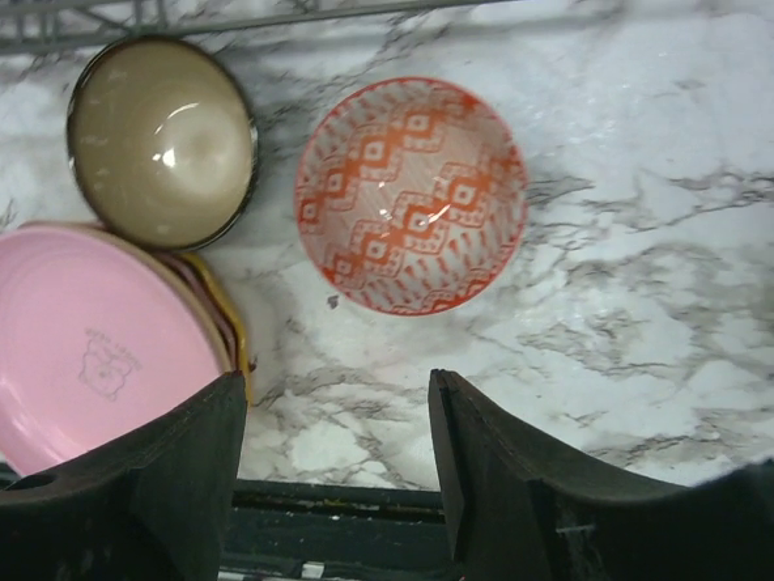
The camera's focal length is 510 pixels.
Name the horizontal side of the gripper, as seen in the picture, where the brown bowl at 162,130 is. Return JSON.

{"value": "left"}

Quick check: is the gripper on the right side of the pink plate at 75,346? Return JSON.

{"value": true}

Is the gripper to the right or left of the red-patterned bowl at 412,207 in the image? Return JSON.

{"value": "left"}

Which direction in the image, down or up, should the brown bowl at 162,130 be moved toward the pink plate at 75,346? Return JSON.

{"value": "down"}

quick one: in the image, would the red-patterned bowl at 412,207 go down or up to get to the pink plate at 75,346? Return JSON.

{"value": "down"}

